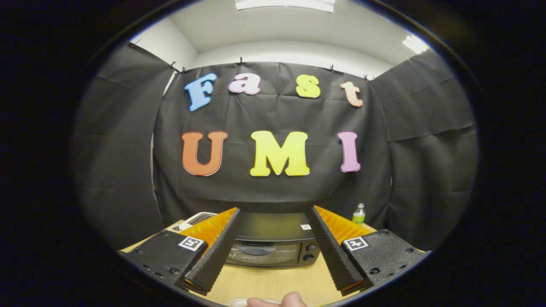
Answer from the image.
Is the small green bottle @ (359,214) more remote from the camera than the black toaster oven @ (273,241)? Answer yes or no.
Yes.
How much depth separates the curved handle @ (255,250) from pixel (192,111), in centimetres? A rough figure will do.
53cm.
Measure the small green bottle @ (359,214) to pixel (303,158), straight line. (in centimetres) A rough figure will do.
47cm.
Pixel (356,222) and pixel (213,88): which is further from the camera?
Pixel (213,88).
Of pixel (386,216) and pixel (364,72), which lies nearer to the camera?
Pixel (386,216).
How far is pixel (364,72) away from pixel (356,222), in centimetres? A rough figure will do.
170cm.
